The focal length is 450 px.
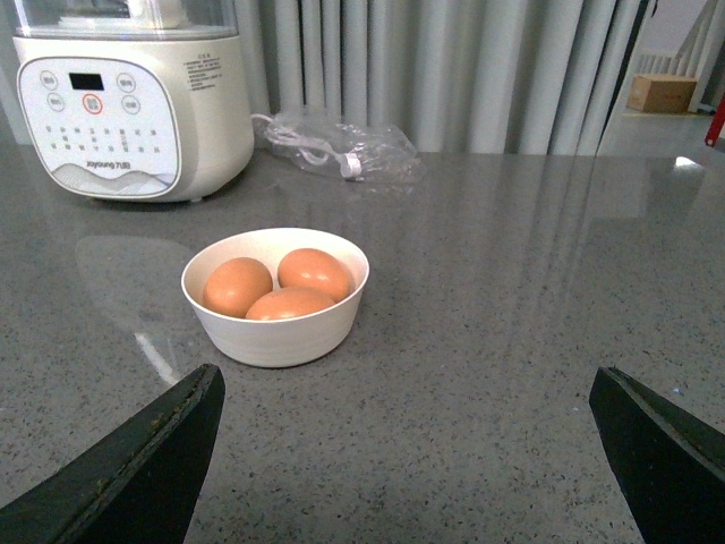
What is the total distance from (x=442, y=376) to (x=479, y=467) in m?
0.065

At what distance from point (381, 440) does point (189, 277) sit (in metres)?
0.155

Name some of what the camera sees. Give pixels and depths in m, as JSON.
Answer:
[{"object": "bowl", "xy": [279, 336], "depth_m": 0.250}]

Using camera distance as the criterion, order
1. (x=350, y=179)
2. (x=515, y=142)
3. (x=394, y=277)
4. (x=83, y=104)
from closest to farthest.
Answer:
(x=394, y=277) < (x=83, y=104) < (x=350, y=179) < (x=515, y=142)

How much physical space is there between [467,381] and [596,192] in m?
0.420

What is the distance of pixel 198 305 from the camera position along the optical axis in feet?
0.834

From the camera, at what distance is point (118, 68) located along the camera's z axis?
0.400 m

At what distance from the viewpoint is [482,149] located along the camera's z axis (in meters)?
0.738

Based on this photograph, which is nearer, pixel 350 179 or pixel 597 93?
pixel 350 179

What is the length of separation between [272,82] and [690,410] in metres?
0.665

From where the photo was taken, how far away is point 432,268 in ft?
1.294

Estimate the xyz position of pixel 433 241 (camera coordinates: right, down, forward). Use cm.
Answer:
(6.8, -3.5, 44.0)

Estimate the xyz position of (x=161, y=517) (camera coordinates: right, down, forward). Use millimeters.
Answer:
(-35, 42, 78)

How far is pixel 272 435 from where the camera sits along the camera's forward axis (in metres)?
0.235

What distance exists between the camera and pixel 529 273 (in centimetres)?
38.8

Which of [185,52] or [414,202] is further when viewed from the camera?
[414,202]

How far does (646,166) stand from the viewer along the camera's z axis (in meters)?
0.673

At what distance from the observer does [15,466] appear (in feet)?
0.711
